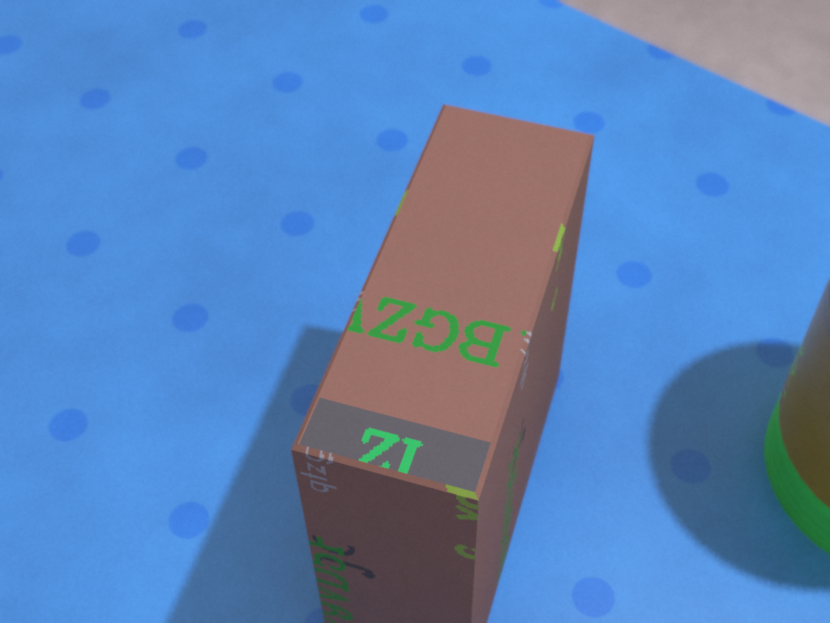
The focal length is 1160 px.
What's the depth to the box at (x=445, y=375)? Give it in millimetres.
I'd say 183 mm.
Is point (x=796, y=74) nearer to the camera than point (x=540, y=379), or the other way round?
point (x=540, y=379)
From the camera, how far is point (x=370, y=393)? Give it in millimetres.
Its depth is about 182 mm.
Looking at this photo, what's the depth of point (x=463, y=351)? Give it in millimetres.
The camera is 186 mm from point (x=463, y=351).
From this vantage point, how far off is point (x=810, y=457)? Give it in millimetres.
I'd say 239 mm.
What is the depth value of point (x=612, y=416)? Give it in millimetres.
Somewhere near 274 mm.
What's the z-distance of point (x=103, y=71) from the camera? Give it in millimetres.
Depth: 351 mm.
